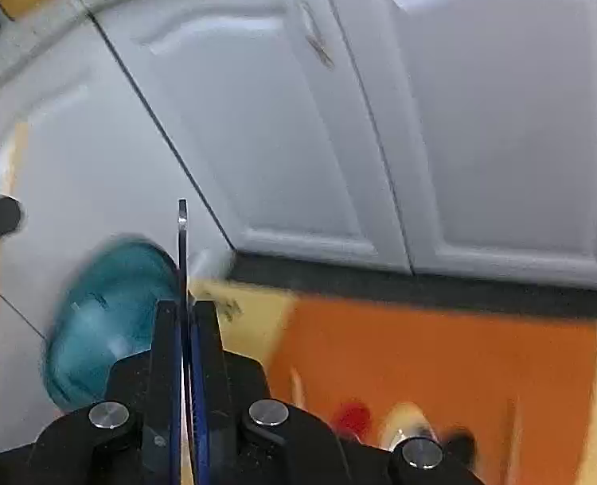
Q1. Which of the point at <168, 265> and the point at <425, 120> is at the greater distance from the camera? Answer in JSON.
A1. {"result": "point at <425, 120>"}

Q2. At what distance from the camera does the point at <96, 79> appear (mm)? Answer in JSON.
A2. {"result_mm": 807}

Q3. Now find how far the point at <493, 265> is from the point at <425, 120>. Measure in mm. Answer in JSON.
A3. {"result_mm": 329}

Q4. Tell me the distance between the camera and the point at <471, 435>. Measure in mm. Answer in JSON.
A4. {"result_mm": 302}

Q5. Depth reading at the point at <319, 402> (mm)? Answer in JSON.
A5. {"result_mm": 361}

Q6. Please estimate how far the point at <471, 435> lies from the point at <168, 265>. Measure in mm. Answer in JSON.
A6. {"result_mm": 236}

